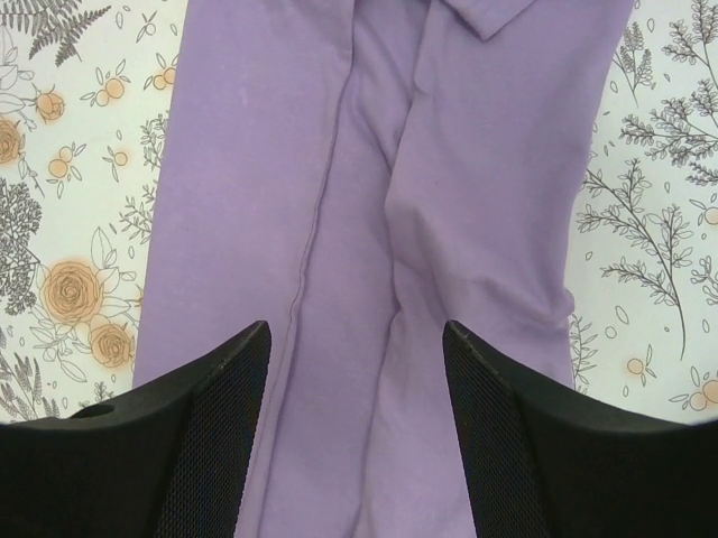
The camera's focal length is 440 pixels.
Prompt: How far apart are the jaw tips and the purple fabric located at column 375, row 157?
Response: 132 millimetres

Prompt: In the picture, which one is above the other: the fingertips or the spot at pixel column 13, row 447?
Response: the fingertips

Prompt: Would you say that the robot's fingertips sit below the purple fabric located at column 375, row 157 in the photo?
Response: yes

